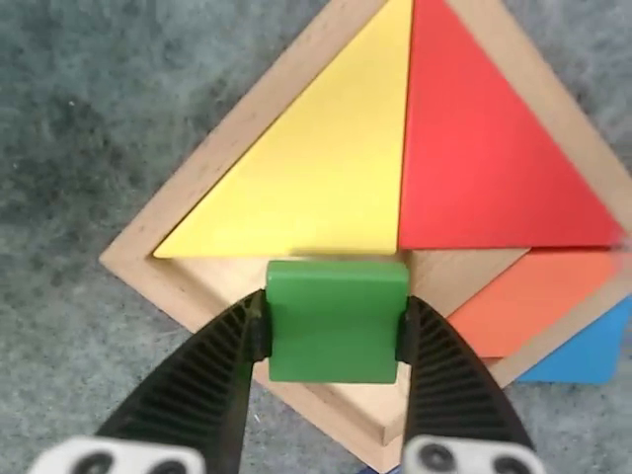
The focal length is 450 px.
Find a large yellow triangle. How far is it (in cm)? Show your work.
Pixel: (317, 187)
Edges: (275, 121), (397, 236)
Apparent span = √((397 - 275)² + (236 - 121)²) = 168 px
Real span ≈ 4.5 cm
Depth = focal length × real span / apparent span = 450 × 4.5 / 168 = 12.1 cm
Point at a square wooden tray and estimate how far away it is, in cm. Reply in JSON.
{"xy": [134, 258], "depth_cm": 12.9}
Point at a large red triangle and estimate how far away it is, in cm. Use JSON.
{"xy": [479, 169], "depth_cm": 12.0}
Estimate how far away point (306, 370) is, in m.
0.124
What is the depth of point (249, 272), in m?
0.136
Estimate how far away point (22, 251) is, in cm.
13.5
